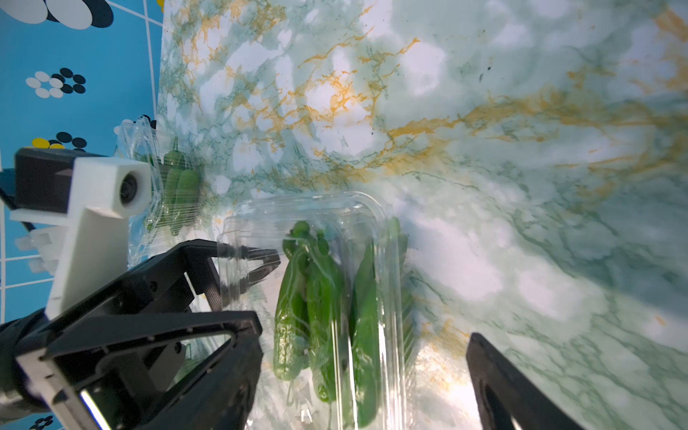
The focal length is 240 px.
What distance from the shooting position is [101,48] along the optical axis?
0.426 m

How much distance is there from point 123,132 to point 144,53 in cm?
22.3

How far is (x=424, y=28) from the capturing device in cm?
14.9

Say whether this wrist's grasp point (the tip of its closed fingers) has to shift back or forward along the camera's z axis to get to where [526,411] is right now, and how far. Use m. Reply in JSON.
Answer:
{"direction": "back", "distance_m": 0.034}

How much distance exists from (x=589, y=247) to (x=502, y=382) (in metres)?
0.080

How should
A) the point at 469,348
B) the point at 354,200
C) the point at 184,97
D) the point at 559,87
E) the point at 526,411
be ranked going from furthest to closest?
the point at 184,97, the point at 354,200, the point at 559,87, the point at 469,348, the point at 526,411

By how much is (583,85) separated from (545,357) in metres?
0.121

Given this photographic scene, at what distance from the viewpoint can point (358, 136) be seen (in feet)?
0.580

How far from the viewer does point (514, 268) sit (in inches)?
4.91

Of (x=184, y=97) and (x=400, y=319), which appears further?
(x=184, y=97)

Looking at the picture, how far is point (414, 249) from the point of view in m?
0.154

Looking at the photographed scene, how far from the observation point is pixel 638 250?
0.327 feet

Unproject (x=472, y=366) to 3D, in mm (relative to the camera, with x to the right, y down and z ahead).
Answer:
(44, 55, 91)

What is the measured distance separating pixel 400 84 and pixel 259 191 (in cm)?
16.7

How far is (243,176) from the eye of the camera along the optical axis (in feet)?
0.867

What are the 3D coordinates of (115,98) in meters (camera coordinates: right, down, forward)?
(-0.457, -0.200, 0.456)

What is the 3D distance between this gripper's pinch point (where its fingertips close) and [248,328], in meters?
0.078

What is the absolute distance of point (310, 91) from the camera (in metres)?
0.203

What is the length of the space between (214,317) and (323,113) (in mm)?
153

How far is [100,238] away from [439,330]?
8.57 inches

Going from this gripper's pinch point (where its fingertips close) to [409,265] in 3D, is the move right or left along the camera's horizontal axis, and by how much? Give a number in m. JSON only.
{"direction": "right", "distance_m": 0.035}

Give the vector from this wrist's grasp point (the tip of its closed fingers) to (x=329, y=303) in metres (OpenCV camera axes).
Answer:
(-0.015, -0.002, 0.041)

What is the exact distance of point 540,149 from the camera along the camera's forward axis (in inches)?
4.62

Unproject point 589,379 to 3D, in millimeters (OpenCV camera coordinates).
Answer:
(106, 72, 109)

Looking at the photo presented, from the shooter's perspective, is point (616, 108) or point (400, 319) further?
point (400, 319)

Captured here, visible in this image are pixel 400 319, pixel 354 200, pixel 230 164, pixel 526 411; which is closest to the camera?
pixel 526 411
